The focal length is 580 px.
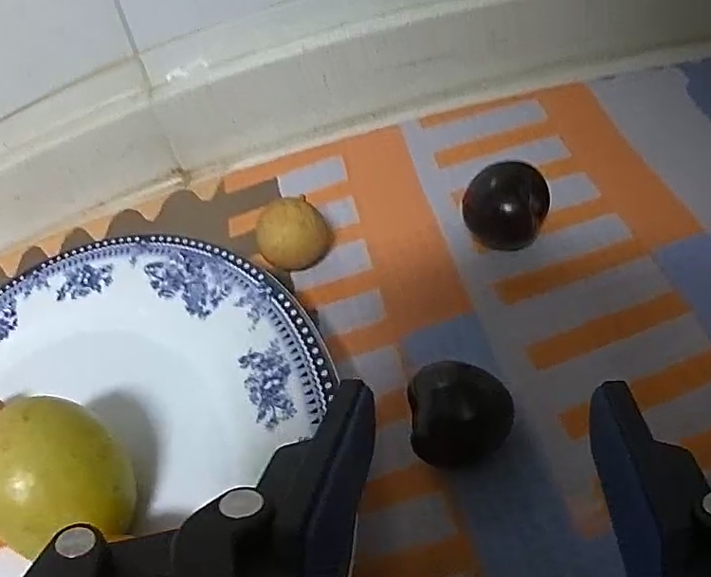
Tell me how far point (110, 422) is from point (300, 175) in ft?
0.403

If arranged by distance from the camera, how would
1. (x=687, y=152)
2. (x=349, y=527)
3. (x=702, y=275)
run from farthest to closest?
(x=687, y=152) > (x=702, y=275) > (x=349, y=527)

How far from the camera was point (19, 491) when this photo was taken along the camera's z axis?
12.6 cm

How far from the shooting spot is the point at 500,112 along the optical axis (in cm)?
23.5

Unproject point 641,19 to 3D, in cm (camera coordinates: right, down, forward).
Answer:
(13.9, -13.7, 24.5)

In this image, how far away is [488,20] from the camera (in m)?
0.240

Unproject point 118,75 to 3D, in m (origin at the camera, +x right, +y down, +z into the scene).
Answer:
(-0.114, -0.094, 0.243)

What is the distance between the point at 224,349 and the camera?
18.1cm

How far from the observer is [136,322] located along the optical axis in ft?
0.665

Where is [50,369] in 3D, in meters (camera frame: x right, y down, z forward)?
(-0.119, 0.032, 0.202)

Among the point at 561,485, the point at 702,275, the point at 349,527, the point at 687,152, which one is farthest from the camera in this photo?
the point at 687,152

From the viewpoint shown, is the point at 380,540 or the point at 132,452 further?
the point at 132,452

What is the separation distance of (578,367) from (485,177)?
0.068 metres

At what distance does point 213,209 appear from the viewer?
0.775 feet

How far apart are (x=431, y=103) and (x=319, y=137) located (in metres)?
0.053

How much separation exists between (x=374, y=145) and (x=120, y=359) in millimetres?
132

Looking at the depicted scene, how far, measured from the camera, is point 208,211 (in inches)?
9.28

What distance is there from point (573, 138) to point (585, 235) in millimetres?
55

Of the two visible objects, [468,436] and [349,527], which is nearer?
[349,527]

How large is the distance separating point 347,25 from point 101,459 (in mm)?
201

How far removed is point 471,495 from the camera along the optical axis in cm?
13.9

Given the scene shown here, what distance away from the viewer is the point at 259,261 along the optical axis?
214 millimetres

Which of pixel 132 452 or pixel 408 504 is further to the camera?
pixel 132 452
